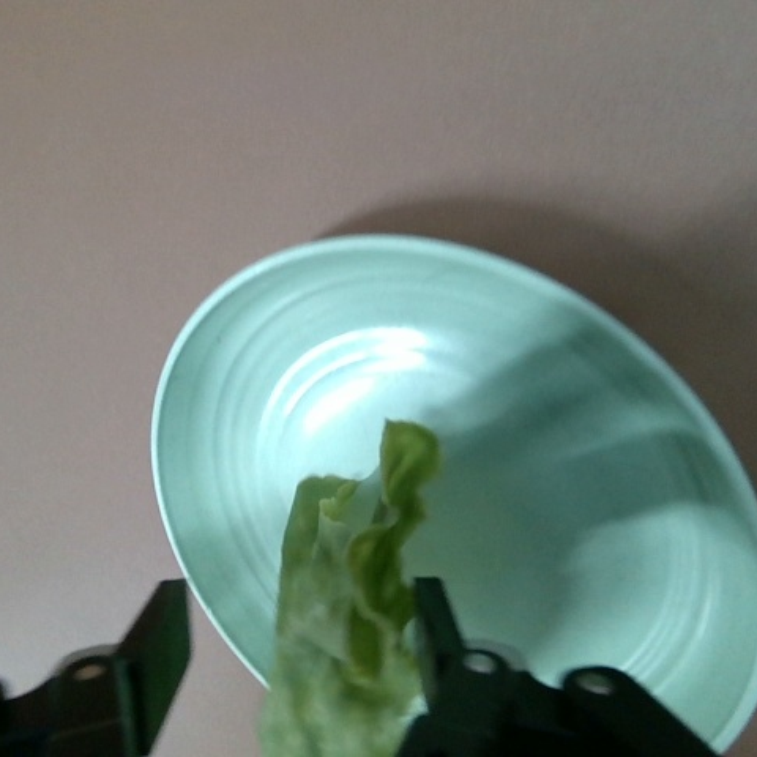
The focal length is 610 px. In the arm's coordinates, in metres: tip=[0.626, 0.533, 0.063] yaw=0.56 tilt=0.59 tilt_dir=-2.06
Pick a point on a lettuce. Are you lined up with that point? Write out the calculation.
Lettuce: at (352, 615)
Where the gripper would land: (301, 603)
Error right in the image: about 0.016 m
Error up in the image: about 0.003 m
Image right, in the arm's axes = (cos(yaw), sin(yaw)) = (cos(0.56), sin(0.56)) = (0.847, 0.531)
Image up, in the arm's axes = (-sin(yaw), cos(yaw)) = (-0.531, 0.847)
Move = error right * image right + error up * image up = 0.016 * (0.847, 0.531) + 0.003 * (-0.531, 0.847) = (0.012, 0.011) m
New position = tip + move = (0.626, 0.533) + (0.012, 0.011) = (0.638, 0.544) m
Distance to move = sqrt(0.012^2 + 0.011^2) = 0.016 m
Lined up (within 0.02 m)? 0.016 < 0.02, so yes
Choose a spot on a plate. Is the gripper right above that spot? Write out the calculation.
Plate: at (592, 473)
Where the gripper would land: (301, 603)
Error right in the image: about 0.061 m
Error up in the image: about 0.029 m
Image right, in the arm's axes = (cos(yaw), sin(yaw)) = (cos(0.56), sin(0.56)) = (0.847, 0.531)
Image up, in the arm's axes = (-sin(yaw), cos(yaw)) = (-0.531, 0.847)
Move = error right * image right + error up * image up = 0.061 * (0.847, 0.531) + 0.029 * (-0.531, 0.847) = (0.036, 0.057) m
New position = tip + move = (0.626, 0.533) + (0.036, 0.057) = (0.662, 0.590) m
Distance to move = sqrt(0.036^2 + 0.057^2) = 0.067 m
Lined up (within 0.02 m)? 0.067 >= 0.02, so no
